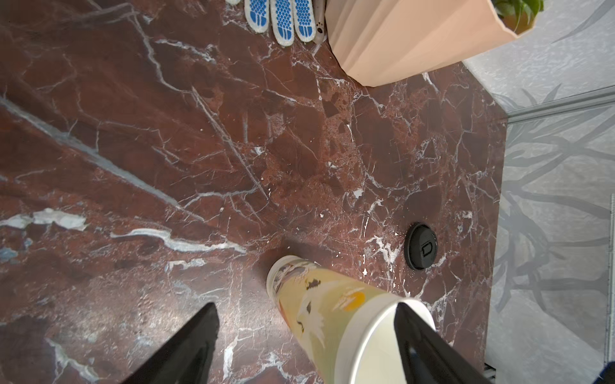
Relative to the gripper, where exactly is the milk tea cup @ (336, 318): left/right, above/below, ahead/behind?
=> Shift 2.1 centimetres to the right, 5.4 centimetres down and 3.4 centimetres forward.
